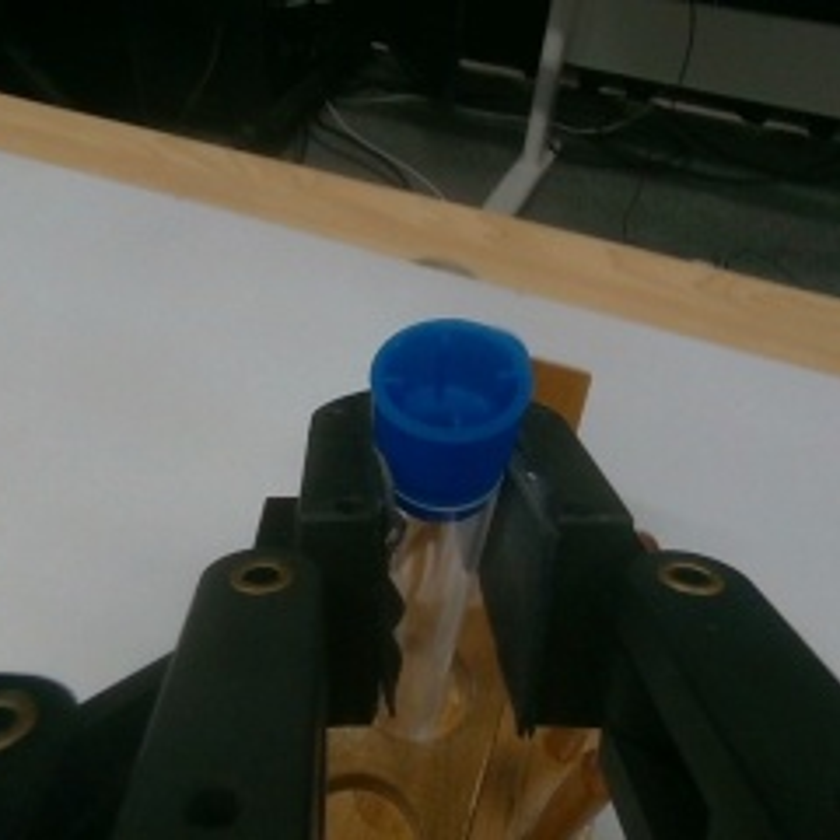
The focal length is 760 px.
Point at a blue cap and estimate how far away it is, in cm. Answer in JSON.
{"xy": [453, 369], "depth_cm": 7.4}
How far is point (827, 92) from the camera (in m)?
1.406
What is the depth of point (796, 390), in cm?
33.4
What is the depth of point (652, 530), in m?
0.280
